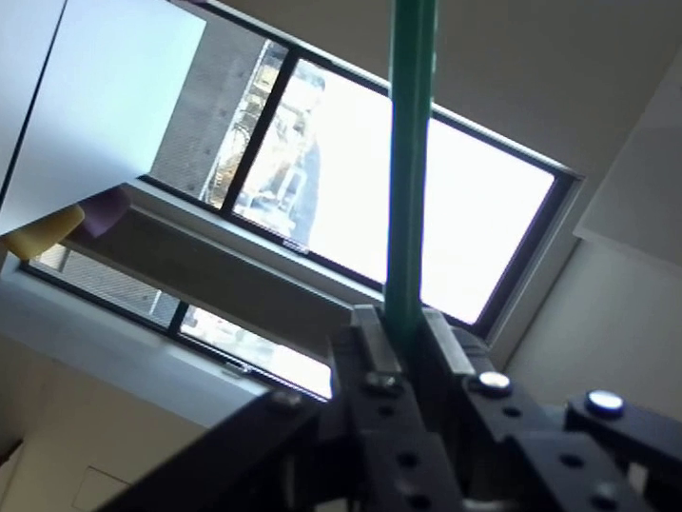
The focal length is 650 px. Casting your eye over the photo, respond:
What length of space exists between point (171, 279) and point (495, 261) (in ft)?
5.822

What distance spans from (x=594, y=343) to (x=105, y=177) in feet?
6.887

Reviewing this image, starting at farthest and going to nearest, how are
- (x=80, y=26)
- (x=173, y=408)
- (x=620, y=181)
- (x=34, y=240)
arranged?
(x=173, y=408)
(x=620, y=181)
(x=34, y=240)
(x=80, y=26)

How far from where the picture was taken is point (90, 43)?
174.4 centimetres

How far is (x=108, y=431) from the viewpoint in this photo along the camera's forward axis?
9.846 feet

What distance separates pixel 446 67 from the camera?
334.6cm

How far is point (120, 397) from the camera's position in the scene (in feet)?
9.763

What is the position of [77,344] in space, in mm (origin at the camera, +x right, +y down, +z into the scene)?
(-1333, 450, 3160)

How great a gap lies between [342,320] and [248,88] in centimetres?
136.7

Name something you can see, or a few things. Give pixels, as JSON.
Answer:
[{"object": "green plastic hanger", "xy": [413, 121]}]

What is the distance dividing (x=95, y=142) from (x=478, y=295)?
2.355 meters

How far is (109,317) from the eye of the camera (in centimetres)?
367.0

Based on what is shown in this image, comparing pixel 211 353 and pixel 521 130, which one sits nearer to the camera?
pixel 521 130

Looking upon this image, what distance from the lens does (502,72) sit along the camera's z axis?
131.95 inches

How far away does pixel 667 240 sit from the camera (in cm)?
190.7

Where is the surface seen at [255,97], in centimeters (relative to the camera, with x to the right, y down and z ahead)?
(-47.7, -87.0, 356.8)

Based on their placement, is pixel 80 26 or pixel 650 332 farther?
pixel 650 332

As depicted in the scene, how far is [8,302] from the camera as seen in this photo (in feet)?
10.680
